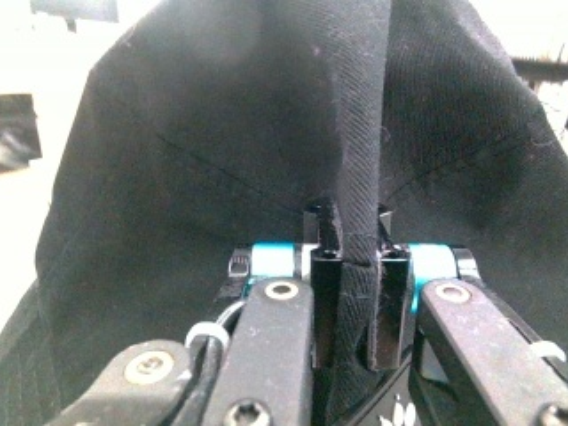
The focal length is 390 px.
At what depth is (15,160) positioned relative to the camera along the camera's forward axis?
2367mm

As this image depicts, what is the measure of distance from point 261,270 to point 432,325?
0.038 meters

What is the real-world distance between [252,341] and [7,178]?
281.6 cm

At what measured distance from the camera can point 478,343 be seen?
6.0 centimetres

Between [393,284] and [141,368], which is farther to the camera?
[393,284]

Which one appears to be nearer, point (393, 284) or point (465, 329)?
point (465, 329)

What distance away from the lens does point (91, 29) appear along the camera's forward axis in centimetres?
282.7

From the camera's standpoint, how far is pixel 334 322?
8.7 centimetres

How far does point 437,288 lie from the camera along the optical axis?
2.94 inches

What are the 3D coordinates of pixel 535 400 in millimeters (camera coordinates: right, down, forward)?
(34, 25, 50)

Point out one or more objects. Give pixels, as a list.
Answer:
- black hat [222,160]

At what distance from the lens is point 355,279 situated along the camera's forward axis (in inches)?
3.30

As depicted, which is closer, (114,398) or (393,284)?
(114,398)

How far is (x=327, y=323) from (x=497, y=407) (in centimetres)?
4.2

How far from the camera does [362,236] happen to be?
0.085 meters

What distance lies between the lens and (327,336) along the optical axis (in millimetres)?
88

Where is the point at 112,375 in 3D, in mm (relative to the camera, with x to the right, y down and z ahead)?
(-25, 24, 58)

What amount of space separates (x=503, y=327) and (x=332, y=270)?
0.035 metres
